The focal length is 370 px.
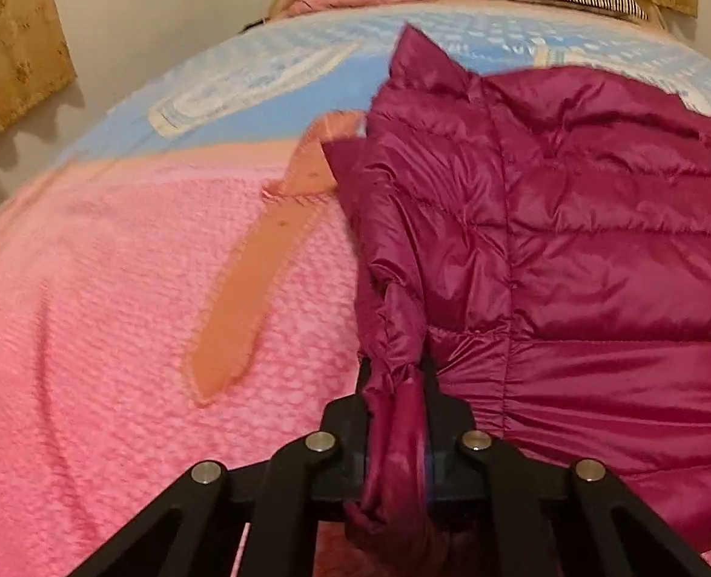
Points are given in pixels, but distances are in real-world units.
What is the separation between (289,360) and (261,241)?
0.275 ft

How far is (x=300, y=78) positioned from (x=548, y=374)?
0.449 m

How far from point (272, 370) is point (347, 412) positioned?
6.7 centimetres

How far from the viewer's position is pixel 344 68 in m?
0.421

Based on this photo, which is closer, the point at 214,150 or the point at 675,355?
the point at 675,355

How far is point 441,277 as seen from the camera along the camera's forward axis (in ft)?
0.430

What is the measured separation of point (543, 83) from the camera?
169mm

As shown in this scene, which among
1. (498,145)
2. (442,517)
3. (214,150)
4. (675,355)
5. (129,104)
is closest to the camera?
(442,517)

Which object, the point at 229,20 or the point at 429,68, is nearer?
the point at 429,68

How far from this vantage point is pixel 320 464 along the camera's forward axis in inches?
2.89

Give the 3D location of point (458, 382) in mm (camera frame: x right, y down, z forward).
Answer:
(35, 33, 122)

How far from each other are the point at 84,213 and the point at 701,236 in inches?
18.03

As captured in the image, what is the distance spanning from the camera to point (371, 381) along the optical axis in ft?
0.338

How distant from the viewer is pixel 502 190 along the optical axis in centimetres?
15.0

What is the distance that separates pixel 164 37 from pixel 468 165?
2024 mm

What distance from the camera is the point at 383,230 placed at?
133mm

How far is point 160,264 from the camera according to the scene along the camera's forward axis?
0.211 meters

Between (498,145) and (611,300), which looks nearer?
(611,300)

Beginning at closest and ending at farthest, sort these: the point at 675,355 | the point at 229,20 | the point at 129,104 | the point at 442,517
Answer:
the point at 442,517 → the point at 675,355 → the point at 129,104 → the point at 229,20

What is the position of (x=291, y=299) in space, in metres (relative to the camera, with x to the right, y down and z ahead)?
(-0.030, 0.005, 0.174)

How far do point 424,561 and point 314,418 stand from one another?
0.071 meters

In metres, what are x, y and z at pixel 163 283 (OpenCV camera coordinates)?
(-0.112, -0.002, 0.199)

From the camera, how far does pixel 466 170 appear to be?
154 mm
